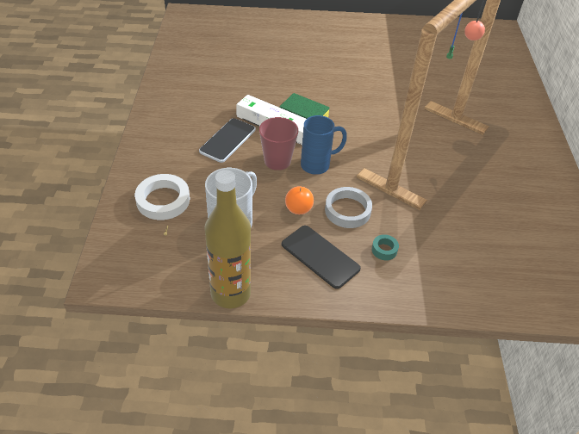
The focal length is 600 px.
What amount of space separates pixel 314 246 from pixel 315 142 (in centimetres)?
23.3

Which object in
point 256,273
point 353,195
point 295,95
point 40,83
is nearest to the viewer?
point 256,273

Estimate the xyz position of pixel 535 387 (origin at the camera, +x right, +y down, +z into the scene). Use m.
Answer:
(0.630, 0.439, 1.555)

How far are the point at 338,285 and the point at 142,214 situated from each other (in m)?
0.435

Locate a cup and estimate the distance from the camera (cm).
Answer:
(276, 150), 129.3 cm

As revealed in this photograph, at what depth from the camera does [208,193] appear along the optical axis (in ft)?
3.738

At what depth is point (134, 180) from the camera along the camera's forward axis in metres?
1.308

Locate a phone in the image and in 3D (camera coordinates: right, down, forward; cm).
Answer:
(320, 257), at (6.2, 7.9, 117.8)

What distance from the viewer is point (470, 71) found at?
54.39 inches

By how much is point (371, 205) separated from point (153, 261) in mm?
462

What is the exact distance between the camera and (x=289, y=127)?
1332 millimetres

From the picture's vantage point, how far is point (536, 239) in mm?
1245

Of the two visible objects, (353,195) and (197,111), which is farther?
(197,111)

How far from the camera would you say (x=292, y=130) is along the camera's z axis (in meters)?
1.330

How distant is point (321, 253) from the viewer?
118.3 cm

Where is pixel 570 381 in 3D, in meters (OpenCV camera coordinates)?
(0.636, 0.373, 1.374)

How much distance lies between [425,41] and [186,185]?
562 mm

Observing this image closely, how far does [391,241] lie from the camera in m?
1.202

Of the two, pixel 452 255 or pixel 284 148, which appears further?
pixel 284 148
